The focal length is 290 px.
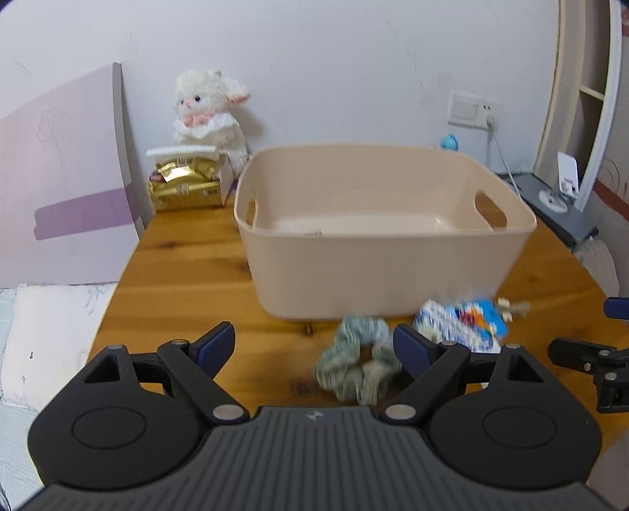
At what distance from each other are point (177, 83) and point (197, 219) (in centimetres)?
28.2

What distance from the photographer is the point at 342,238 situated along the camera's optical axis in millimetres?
210

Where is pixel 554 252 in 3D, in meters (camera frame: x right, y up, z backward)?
(0.420, 0.012, -0.391)

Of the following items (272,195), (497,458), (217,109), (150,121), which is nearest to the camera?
(497,458)

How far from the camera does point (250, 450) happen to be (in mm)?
47

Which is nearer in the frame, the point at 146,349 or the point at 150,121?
the point at 146,349

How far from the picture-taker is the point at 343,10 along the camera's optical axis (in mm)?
463

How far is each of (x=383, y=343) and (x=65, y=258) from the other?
0.85m

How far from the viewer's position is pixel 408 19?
480mm

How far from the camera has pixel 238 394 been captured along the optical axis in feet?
0.78

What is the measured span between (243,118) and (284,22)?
0.799 ft

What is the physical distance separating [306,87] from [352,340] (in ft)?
1.86

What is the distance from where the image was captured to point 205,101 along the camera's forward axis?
1.535ft

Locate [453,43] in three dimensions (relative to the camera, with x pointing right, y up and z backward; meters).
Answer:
(0.339, 0.529, -0.517)

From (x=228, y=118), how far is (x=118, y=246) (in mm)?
423

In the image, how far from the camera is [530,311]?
29.8 centimetres

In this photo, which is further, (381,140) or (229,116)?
(381,140)

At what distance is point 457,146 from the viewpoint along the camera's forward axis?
62.4 cm

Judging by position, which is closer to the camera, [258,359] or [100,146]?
[258,359]

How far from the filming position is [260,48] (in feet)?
1.65

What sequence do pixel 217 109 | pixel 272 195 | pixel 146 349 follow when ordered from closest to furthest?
pixel 146 349 < pixel 272 195 < pixel 217 109

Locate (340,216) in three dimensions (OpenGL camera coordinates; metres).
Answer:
(0.036, 0.062, -0.428)

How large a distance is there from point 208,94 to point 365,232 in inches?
15.25
